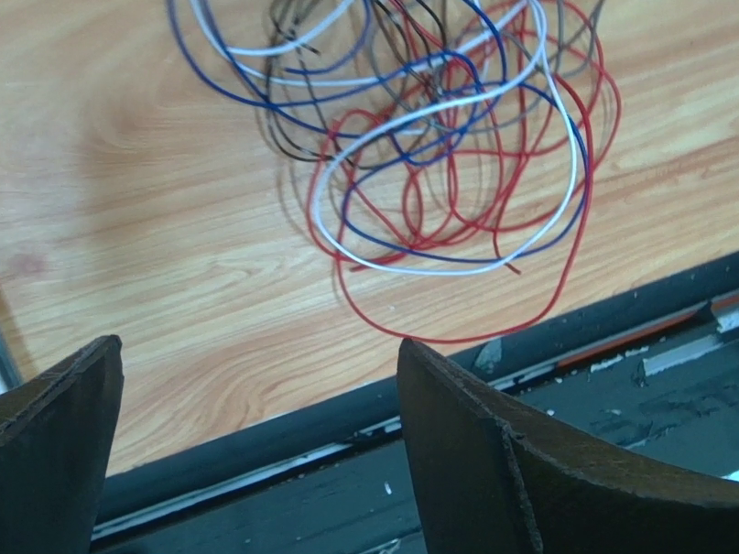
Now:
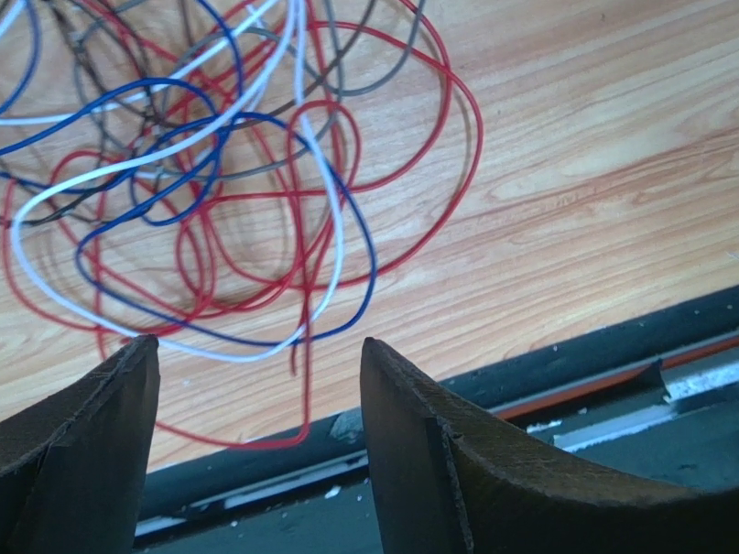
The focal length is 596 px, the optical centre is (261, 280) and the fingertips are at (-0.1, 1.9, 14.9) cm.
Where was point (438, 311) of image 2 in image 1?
[573, 254]
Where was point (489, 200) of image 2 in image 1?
[613, 168]
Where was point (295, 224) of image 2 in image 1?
[494, 178]
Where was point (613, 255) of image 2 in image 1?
[687, 215]
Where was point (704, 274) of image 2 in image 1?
out of view
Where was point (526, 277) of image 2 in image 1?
[632, 229]
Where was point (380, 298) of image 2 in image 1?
[536, 242]
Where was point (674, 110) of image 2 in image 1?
[729, 111]
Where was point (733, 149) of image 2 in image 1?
out of view
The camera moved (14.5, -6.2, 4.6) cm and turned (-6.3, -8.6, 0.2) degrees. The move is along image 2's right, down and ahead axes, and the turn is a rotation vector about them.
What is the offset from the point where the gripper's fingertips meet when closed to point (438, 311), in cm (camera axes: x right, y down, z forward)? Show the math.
In image 1: (573, 254)
Lens distortion: small
With the camera's turn undone = (573, 254) rotated by (6.3, 8.6, -0.2) degrees = (702, 180)
Disparity in x = 702 - 438 = 264 px
Pixels from centre = 702 - 261 = 441 px
Depth = (focal length * move right - pixels from centre * move ahead) / disparity = (596 * 14.5 - 441 * 4.6) / 264 = (8642 - 2028.6) / 264 = 6613.4 / 264 = 25.1 cm
Right of the camera = (x - centre x) * depth / focal length = (438 - 261) * 25.1 / 596 = 7.5 cm
Down from the camera = (y - centre y) * depth / focal length = (311 - 280) * 25.1 / 596 = 1.3 cm
From the fingertips = (right, down, depth) - fingertips = (7.5, 1.3, 25.1) - (-0.1, 1.9, 14.9) = (7.6, -0.6, 10.2) cm
Between the fingers? no
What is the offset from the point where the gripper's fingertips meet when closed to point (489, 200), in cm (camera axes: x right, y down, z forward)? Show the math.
In image 1: (613, 168)
Lens distortion: small
With the camera's turn undone = (613, 168) rotated by (6.3, 8.6, -0.2) degrees = (759, 80)
Disparity in x = 759 - 489 = 270 px
Pixels from centre = 759 - 261 = 498 px
Depth = (focal length * move right - pixels from centre * move ahead) / disparity = (596 * 14.5 - 498 * 4.6) / 270 = (8642 - 2290.8) / 270 = 6351.2 / 270 = 23.5 cm
Right of the camera = (x - centre x) * depth / focal length = (489 - 261) * 23.5 / 596 = 9.0 cm
Down from the camera = (y - centre y) * depth / focal length = (200 - 280) * 23.5 / 596 = -3.2 cm
From the fingertips = (right, down, depth) - fingertips = (9.0, -3.2, 23.5) - (-0.1, 1.9, 14.9) = (9.1, -5.1, 8.6) cm
Between the fingers? no
